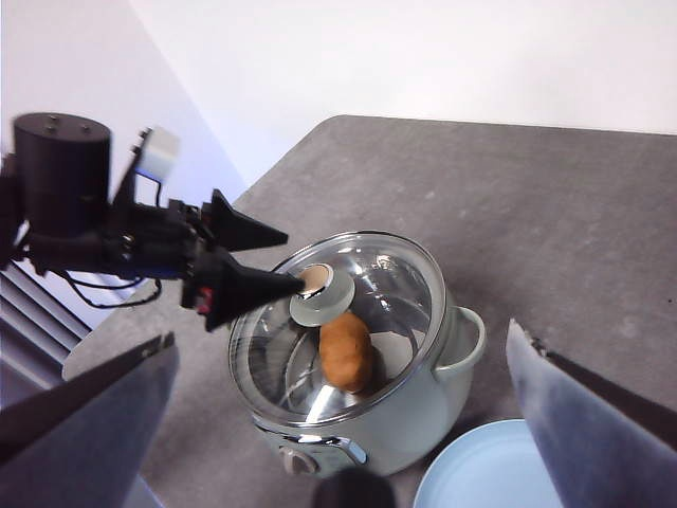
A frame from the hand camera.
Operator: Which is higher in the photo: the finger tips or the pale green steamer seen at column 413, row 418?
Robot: The finger tips.
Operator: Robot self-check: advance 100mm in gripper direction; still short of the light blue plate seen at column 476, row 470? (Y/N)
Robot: Y.
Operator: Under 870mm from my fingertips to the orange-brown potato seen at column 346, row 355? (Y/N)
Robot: Y.
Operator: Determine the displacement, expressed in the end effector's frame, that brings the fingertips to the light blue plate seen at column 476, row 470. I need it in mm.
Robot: 125mm to the right, 288mm down, 237mm forward.
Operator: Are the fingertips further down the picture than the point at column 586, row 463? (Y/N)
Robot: N.
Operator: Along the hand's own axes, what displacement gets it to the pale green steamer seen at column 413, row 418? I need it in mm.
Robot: 60mm to the right, 224mm down, 233mm forward.
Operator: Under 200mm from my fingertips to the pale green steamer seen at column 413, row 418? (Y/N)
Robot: N.
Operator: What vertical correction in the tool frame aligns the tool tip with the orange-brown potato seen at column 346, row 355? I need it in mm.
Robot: 204mm down.
